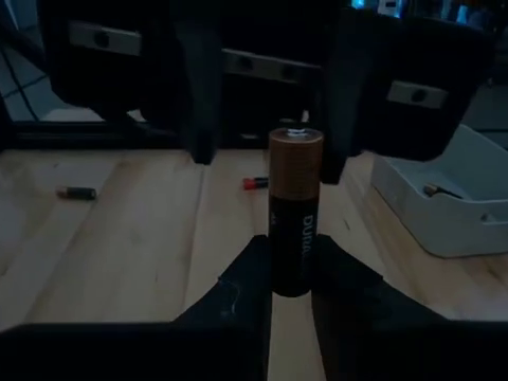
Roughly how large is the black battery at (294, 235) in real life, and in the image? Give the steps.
Physical size ≈ 4.6 cm
Opposite edges: (293, 296), (296, 130)
Size in the image = √((296 - 293)² + (296 - 130)²) = 166 px
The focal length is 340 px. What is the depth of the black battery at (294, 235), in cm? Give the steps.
Depth = focal length × physical size / size in the image = 340 × 4.6 / 166 = 9.4 cm
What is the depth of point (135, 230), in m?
0.40
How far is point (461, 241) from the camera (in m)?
0.36
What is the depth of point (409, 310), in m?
0.06
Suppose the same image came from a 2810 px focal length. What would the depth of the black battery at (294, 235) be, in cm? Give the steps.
Depth = focal length × physical size / size in the image = 2810 × 4.6 / 166 = 77.9 cm
